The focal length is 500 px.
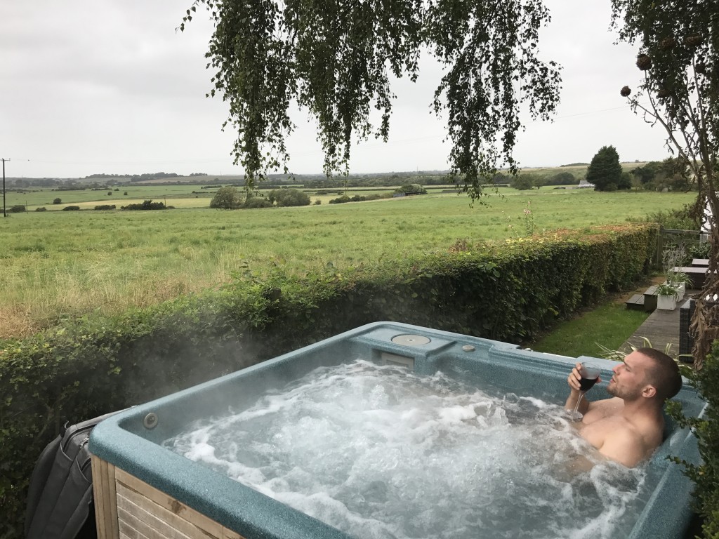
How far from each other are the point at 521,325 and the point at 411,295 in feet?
5.40

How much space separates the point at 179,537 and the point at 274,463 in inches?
26.6

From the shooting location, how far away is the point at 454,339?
133 inches

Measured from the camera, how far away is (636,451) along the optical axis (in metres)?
2.18

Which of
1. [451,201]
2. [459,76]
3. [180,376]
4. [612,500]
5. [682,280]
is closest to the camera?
[612,500]

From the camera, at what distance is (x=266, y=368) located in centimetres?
281

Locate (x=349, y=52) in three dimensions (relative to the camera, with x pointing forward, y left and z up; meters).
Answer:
(4.19, 0.09, 1.81)

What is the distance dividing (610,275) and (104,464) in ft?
25.1

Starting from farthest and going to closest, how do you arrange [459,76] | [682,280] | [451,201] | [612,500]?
[451,201] → [682,280] → [459,76] → [612,500]

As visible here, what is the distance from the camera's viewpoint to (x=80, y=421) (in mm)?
2443

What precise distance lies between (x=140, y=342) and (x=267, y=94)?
2.20m

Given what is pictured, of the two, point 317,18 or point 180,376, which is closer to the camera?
point 180,376

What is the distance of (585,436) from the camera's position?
2.43m

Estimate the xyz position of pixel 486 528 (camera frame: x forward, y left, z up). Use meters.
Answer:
(1.87, -0.47, -0.97)

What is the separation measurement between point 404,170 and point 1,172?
9775 mm

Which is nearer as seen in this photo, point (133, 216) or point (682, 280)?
point (682, 280)

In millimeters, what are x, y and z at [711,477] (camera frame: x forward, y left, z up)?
(1167, -821, -485)

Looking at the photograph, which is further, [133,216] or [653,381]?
[133,216]

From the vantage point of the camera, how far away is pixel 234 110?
3828mm

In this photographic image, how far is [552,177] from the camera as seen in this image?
24422 millimetres

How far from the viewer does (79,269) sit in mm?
7828

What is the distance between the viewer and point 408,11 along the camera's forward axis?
4266 millimetres

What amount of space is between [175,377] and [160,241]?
43.0 ft
